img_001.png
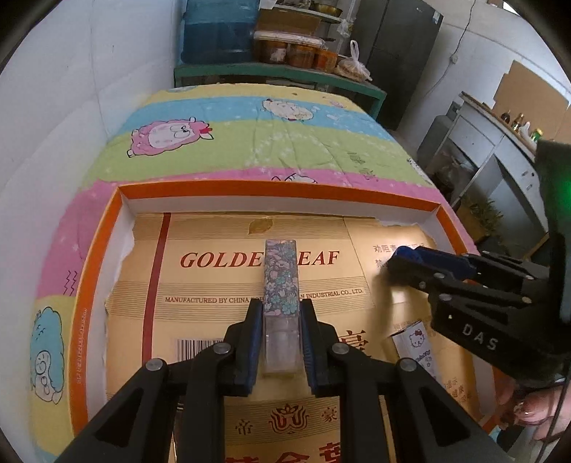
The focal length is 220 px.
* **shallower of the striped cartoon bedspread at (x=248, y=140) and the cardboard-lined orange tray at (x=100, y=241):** The cardboard-lined orange tray.
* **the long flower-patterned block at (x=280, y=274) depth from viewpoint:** 12.5 centimetres.
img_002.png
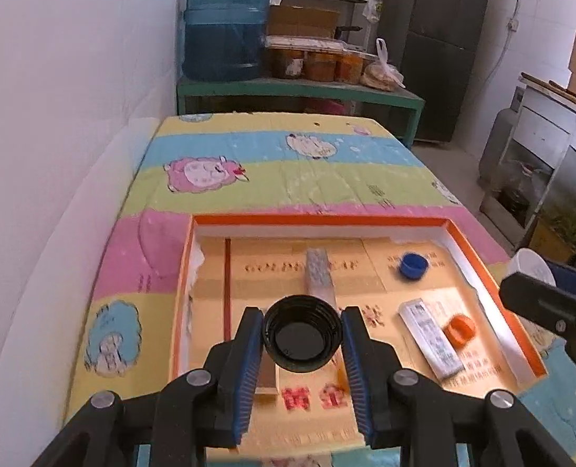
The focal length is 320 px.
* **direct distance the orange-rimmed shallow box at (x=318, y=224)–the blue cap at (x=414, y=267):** 11.1 centimetres.
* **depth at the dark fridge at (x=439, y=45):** 162.8 centimetres.
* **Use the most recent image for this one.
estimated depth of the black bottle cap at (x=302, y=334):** 12.3 centimetres.
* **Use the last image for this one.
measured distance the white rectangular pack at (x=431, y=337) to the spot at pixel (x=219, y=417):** 22.8 centimetres.
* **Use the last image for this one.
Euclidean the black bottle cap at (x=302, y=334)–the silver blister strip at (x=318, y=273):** 15.8 centimetres.
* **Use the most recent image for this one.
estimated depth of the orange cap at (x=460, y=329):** 25.7 centimetres.
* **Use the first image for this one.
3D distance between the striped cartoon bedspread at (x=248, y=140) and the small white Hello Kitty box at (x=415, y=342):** 26.6 centimetres.
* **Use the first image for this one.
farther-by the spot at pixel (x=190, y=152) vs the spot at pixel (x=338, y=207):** 4.2 centimetres.
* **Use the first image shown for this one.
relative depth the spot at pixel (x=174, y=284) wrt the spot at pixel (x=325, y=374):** 6.1 centimetres.
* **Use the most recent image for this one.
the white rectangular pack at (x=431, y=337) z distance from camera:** 24.5 centimetres.
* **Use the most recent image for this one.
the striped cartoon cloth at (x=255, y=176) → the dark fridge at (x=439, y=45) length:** 190.0 centimetres.
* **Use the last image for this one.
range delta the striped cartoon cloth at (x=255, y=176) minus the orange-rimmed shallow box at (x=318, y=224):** 11.3 centimetres.
